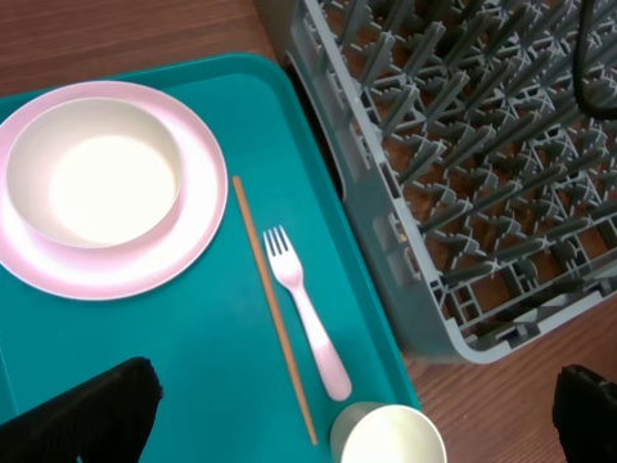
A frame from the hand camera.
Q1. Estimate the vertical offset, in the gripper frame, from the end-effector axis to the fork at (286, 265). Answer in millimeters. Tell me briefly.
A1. Shift 117mm down.

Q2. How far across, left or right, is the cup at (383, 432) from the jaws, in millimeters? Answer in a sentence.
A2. The off-center distance of the cup at (383, 432) from the gripper centerline is 19mm right.

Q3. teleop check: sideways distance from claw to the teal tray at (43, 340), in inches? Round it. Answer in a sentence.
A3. For the fingers to line up with the teal tray at (43, 340), the hand should shift 10in left.

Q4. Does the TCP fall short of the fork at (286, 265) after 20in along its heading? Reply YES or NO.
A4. NO

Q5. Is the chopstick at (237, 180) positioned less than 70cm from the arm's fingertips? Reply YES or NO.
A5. YES

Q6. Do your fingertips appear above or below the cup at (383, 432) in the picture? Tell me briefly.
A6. In the picture, the fingertips are above the cup at (383, 432).

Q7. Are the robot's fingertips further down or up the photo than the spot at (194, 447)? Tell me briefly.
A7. In the photo, the robot's fingertips appear further up.

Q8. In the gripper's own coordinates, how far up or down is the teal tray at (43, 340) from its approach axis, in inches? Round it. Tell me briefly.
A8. Move the gripper 6in down.

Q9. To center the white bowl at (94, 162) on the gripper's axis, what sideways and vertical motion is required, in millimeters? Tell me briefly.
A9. It's 222mm left and 29mm down.

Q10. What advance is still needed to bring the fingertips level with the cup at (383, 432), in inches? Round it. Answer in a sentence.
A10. Moving straight along its axis, the tool tip reaches the level of the cup at (383, 432) after 5in.

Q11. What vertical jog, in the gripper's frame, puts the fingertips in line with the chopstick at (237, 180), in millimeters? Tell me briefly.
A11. Move the gripper 52mm down.

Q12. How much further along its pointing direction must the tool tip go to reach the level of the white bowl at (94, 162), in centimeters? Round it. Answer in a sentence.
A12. The axial distance from the jaws to the white bowl at (94, 162) is 27cm.

